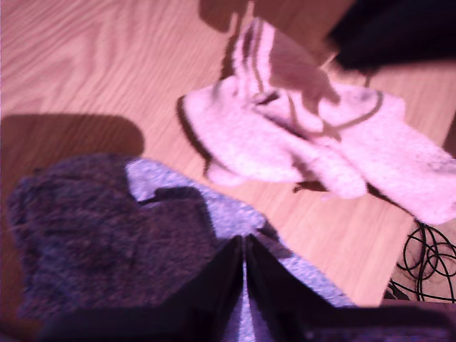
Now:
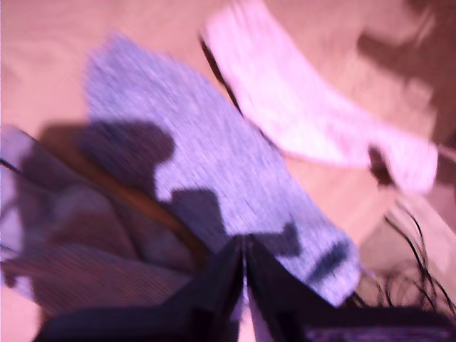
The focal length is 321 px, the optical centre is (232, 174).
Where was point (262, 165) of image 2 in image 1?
hidden
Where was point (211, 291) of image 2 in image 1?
on the gripper
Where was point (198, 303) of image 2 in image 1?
on the gripper
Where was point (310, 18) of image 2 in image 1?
hidden
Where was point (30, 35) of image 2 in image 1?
out of view
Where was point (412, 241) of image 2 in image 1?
hidden
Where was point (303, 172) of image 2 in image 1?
[300, 237]
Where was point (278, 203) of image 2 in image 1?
hidden
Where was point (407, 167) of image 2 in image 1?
[412, 197]
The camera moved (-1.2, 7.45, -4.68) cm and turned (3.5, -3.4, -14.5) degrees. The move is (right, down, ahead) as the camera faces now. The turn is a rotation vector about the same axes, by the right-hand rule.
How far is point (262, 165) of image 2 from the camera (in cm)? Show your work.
Same point in image 1: hidden, so can't triangulate
Depth ≈ 24.7 cm
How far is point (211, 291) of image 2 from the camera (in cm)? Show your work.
Same point in image 1: it moves with the camera, so can't triangulate
Depth ≈ 8.8 cm
